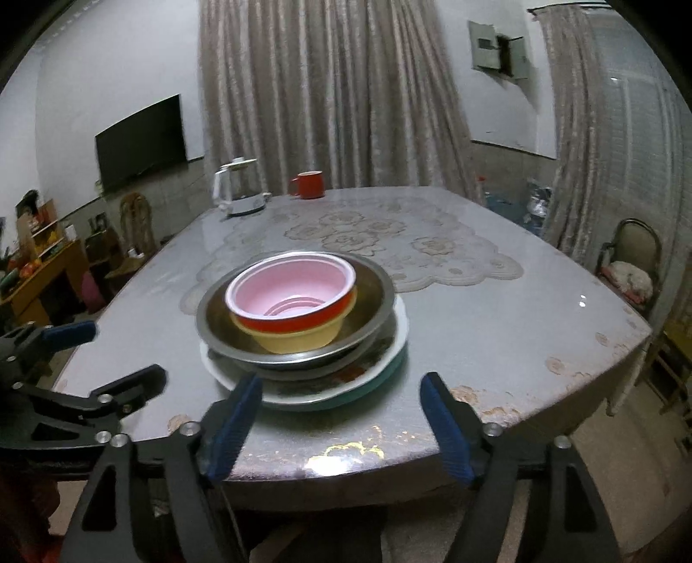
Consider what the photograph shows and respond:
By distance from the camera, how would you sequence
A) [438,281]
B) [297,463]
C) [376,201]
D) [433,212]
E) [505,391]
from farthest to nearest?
[376,201], [433,212], [438,281], [505,391], [297,463]

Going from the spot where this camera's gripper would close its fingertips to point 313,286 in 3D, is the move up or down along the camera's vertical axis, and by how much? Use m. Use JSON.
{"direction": "up", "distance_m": 0.054}

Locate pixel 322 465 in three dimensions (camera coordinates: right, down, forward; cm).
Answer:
(-1.3, 11.9, 16.7)

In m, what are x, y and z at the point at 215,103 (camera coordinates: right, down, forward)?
(-0.942, -1.498, 1.420)

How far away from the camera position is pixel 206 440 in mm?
67

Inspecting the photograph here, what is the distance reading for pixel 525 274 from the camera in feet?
1.22

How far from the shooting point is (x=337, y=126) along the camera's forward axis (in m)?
1.66

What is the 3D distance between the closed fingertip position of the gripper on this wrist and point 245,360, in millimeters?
71

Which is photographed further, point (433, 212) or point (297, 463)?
point (433, 212)

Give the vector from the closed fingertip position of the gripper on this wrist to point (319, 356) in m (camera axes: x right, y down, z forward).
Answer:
(-0.014, -0.003, 0.033)

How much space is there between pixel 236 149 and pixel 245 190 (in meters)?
1.32

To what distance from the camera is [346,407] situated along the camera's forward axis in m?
0.21

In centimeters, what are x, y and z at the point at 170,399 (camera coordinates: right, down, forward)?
(-17.0, 9.7, 21.3)

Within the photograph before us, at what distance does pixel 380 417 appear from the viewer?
19.9 centimetres

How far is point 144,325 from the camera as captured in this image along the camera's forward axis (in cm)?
31.5

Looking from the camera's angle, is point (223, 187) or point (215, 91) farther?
point (215, 91)

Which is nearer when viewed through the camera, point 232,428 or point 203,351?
point 232,428

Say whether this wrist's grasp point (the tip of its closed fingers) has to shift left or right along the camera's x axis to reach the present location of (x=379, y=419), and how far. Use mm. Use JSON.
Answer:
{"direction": "right", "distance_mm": 30}

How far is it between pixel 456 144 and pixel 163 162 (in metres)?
2.32

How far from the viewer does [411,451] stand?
0.561ft

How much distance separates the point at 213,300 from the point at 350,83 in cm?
199.4

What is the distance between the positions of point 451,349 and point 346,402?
12.8 centimetres

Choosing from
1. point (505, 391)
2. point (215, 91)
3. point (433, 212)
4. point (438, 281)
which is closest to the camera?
point (505, 391)

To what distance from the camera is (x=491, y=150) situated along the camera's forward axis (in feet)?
6.30

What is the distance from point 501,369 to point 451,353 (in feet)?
0.18

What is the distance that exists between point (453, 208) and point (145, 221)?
93.55 inches

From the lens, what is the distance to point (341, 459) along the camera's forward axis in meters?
0.17
